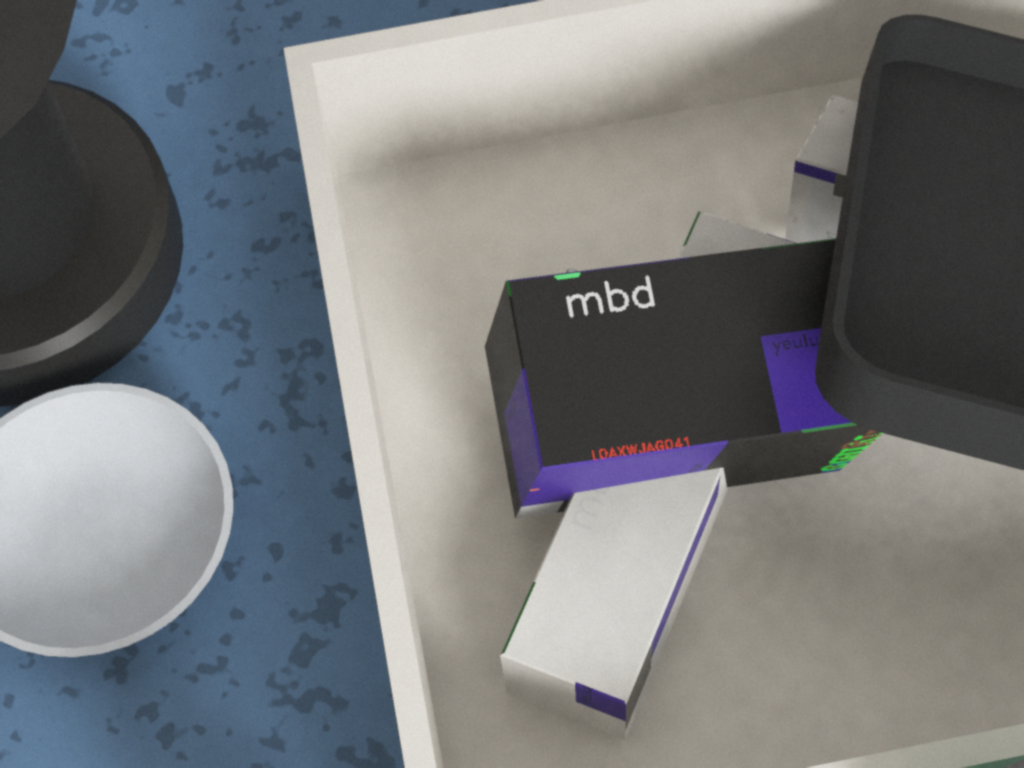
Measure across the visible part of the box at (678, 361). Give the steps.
Actual size ≈ 7.0 cm
Edges: (664, 260), (695, 471)
Size in pixels = √((695 - 664)² + (471 - 260)²) = 213 px
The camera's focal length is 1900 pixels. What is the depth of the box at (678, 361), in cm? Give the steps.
Depth = focal length × actual size / size in pixels = 1900 × 7.0 / 213 = 62.4 cm
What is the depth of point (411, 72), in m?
0.693
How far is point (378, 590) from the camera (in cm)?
58.5
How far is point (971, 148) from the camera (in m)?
0.660
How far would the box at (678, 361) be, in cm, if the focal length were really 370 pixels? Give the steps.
Depth = focal length × actual size / size in pixels = 370 × 7.0 / 213 = 12.2 cm
